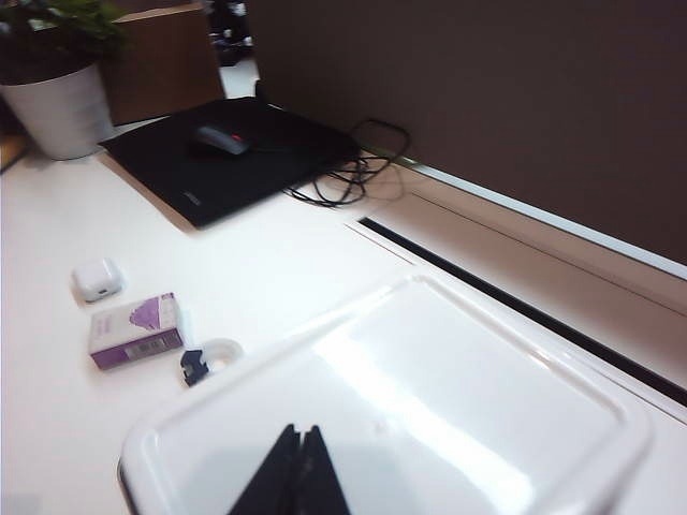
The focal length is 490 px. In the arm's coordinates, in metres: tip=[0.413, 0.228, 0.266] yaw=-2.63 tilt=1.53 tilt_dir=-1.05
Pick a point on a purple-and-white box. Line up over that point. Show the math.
Purple-and-white box: pixel (134, 332)
Going straight down, the gripper lands: below the image
Gap right in the image ≈ -0.214 m
Gap up in the image ≈ 0.284 m
Image right, in the arm's axes = (cos(yaw), sin(yaw)) = (cos(-2.63), sin(-2.63)) = (-0.872, -0.490)
Image up, in the arm's axes = (-sin(yaw), cos(yaw)) = (0.490, -0.872)
Move = gap right · image right + gap up · image up = -0.214 · (-0.872, -0.490) + 0.284 · (0.490, -0.872) = (0.326, -0.143) m
New position = tip + move = (0.413, 0.228) + (0.326, -0.143) = (0.739, 0.085) m
Distance to move = √(0.326² + (-0.143)²) = 0.356 m
Lined up already (within 0.02 m)? 0.356 ≥ 0.02, so no
